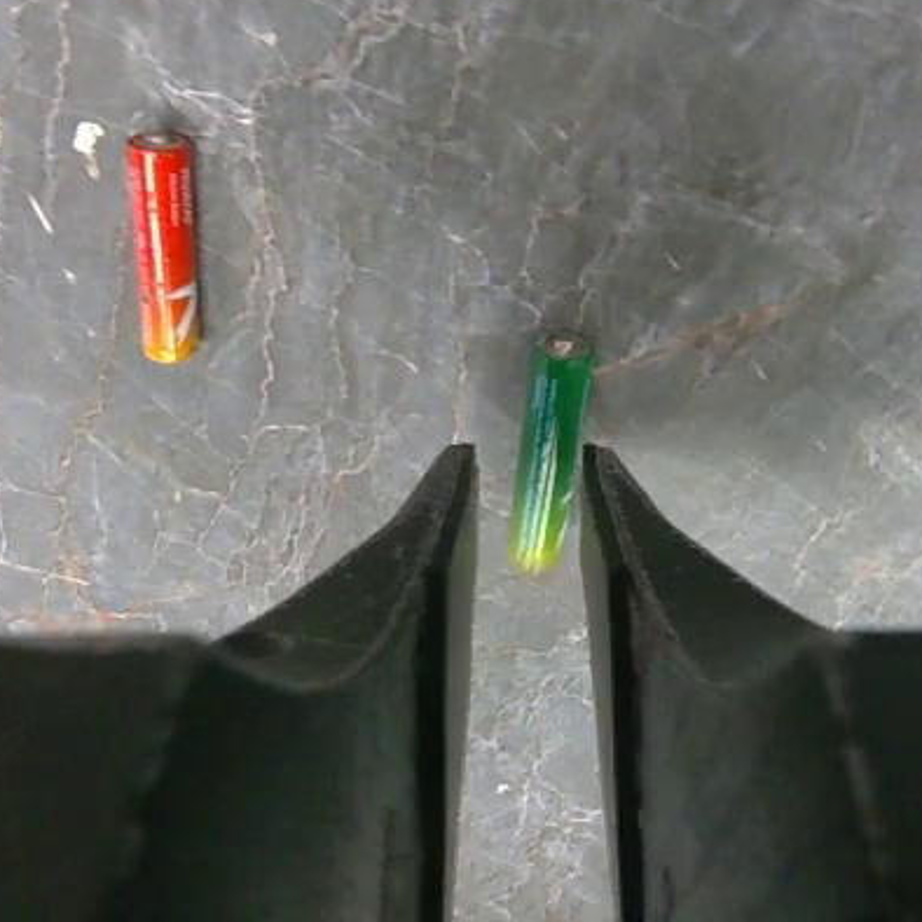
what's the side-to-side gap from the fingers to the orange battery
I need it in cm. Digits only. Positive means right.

-6.3

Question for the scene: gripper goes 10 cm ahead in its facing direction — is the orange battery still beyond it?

No.

